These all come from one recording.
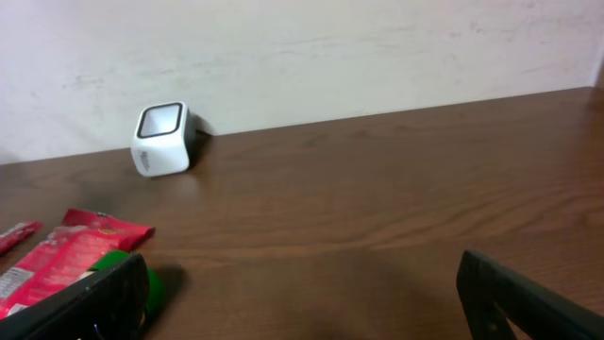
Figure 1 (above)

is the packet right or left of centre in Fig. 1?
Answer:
left
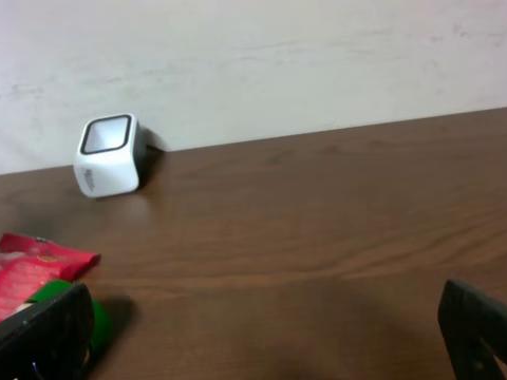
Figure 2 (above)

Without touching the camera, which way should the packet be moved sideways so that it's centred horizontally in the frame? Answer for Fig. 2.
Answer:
right
